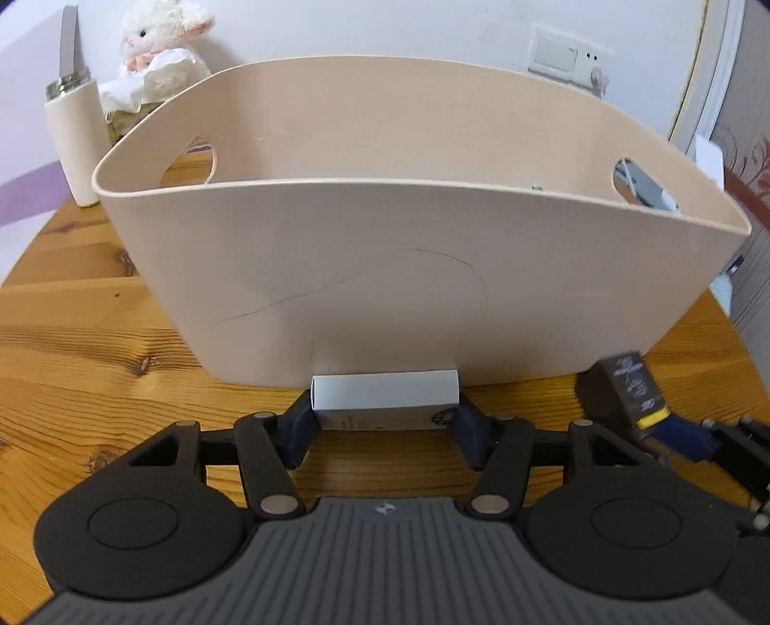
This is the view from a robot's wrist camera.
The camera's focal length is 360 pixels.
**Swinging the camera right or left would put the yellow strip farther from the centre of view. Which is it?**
Left

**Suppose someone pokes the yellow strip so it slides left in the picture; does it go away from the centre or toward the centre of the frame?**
Toward the centre

